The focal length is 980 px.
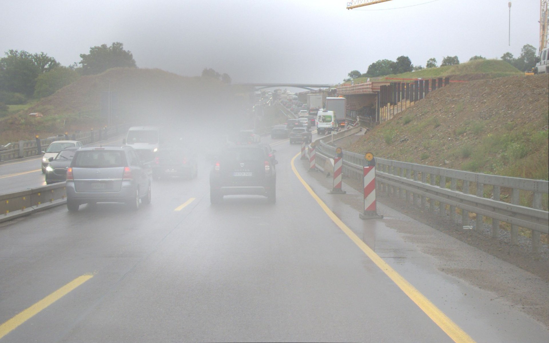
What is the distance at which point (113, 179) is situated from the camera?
23.1m

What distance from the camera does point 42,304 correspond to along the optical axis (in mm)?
9822

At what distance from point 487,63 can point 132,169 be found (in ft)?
28.1

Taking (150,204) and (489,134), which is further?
(489,134)

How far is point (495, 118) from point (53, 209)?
32.2 metres

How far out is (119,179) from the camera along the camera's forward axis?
23149mm

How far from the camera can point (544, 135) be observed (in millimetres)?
34757

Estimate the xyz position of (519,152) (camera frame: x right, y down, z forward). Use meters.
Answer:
(8.98, -0.57, 35.70)

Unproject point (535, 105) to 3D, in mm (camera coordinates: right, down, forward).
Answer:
(12385, -2944, 46201)

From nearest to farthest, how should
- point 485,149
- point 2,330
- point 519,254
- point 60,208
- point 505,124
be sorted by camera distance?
point 2,330, point 519,254, point 60,208, point 485,149, point 505,124

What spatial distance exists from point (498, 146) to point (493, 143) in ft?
3.81

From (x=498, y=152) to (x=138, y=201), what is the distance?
1844 centimetres

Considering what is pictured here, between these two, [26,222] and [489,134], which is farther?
[489,134]

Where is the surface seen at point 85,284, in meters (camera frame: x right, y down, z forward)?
(-2.13, 1.33, 11.18)

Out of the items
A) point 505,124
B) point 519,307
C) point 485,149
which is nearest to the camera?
point 519,307

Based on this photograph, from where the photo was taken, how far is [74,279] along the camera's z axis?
38.2ft

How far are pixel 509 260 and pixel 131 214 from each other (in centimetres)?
1117

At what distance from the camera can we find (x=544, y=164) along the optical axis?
3002 cm

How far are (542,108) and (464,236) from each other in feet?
92.4

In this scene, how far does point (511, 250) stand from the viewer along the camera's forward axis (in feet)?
52.2

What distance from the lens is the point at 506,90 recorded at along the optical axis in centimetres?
5552

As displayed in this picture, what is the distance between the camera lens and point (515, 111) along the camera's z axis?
158 ft

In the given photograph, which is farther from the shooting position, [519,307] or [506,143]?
[506,143]
